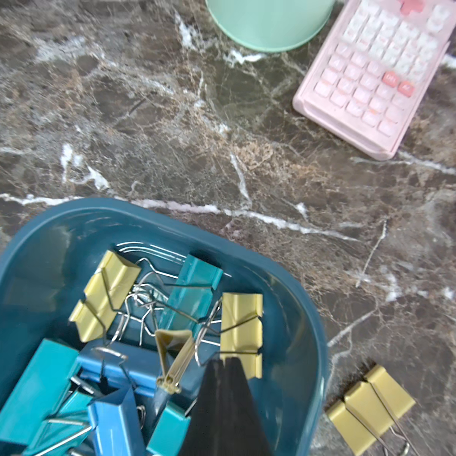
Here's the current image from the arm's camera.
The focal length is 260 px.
(1) If a divider were set up midway between the yellow clip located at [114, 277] and the pink calculator, which compartment would the yellow clip end up in, from the camera's view: left or right? Format: JSON
Solution: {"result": "left"}
(2) To get the yellow clip sliding toward the pink calculator, which side of it do I hit, left or right, camera view? Format: JSON
Solution: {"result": "left"}
